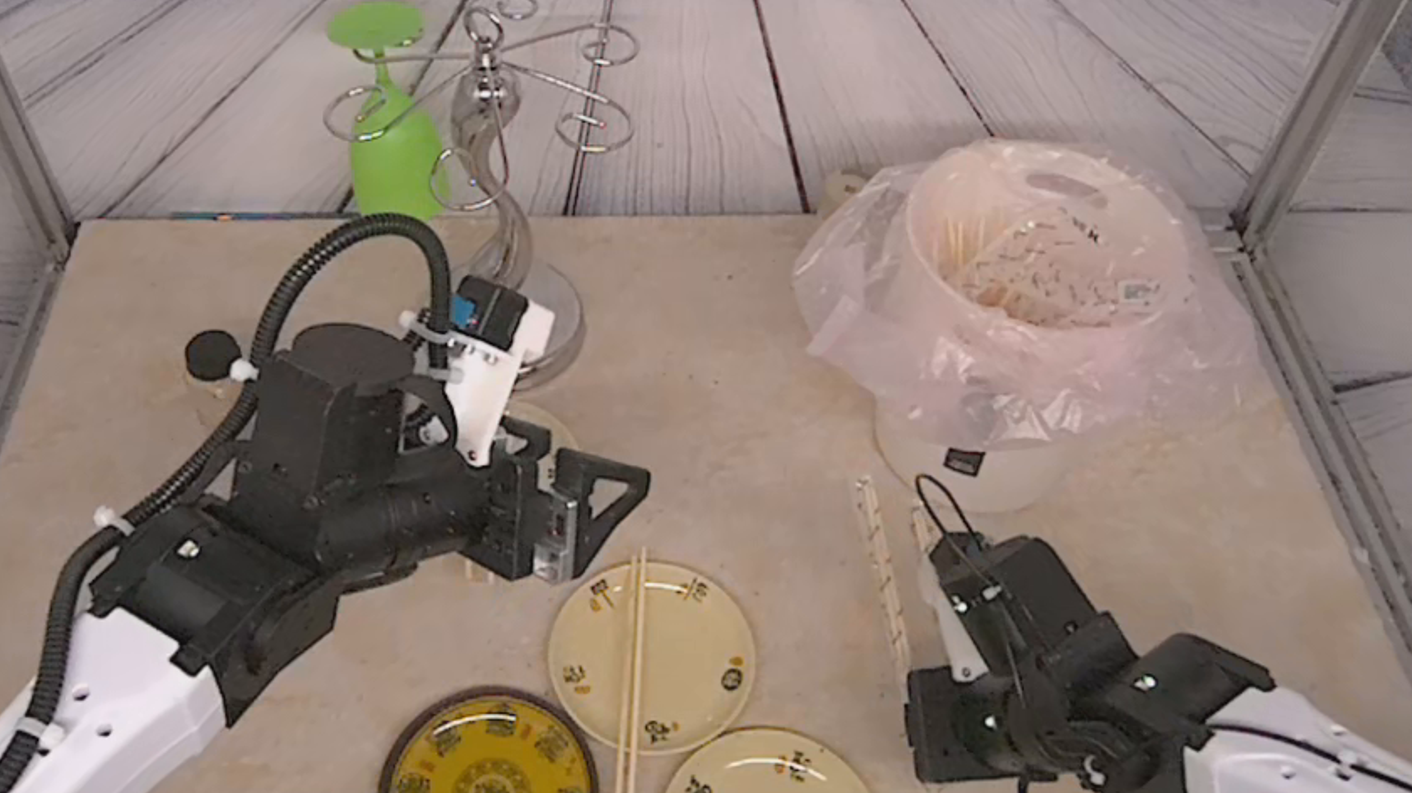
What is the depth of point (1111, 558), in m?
1.00
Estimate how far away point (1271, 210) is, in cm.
123.1
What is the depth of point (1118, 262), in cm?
90.7
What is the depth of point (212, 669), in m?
0.50
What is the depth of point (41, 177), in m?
1.21
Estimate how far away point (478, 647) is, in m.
0.95
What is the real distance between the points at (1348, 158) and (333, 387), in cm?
99.5
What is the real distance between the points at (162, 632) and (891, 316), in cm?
56.9
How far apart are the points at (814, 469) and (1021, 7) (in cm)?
43.9
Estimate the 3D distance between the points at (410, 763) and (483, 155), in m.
0.45
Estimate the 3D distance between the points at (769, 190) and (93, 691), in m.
0.88
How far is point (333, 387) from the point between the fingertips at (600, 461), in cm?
22.5
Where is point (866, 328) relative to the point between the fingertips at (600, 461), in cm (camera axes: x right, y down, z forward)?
18.7, -7.5, 15.6
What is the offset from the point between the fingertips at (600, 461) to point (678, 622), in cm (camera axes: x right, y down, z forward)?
6.0, 14.4, 21.2
